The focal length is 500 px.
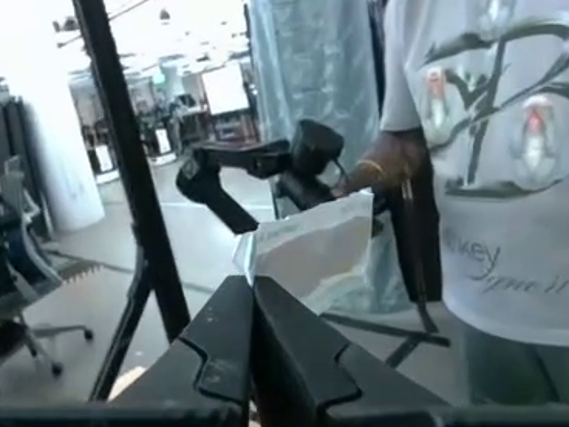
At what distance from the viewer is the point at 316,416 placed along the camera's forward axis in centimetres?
6.3

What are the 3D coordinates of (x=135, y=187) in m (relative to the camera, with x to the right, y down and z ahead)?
(-0.186, -0.032, 0.605)

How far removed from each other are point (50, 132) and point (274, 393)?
462.8 cm

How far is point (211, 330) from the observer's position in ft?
0.254

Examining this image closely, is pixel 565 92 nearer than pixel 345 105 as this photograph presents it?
Yes

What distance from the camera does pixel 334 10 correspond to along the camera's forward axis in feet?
5.936

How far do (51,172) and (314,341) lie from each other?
463.1 centimetres

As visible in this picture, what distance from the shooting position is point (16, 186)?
9.226 ft

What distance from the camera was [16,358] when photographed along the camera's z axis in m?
2.534

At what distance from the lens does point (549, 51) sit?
1.700 feet

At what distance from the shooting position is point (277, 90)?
1902 millimetres

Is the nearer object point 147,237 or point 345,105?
point 147,237

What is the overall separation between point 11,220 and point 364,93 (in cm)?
211.6

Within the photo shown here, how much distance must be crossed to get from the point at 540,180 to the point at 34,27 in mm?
4497

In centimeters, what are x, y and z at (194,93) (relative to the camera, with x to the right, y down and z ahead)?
(-83.5, -109.5, 452.4)

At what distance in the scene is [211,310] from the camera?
8.6 centimetres

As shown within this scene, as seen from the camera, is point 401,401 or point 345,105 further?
point 345,105
